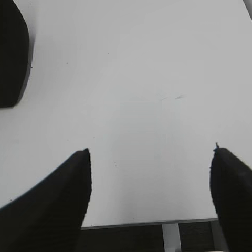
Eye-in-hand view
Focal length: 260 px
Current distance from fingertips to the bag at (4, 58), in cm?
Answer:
I estimate 30.9 cm.
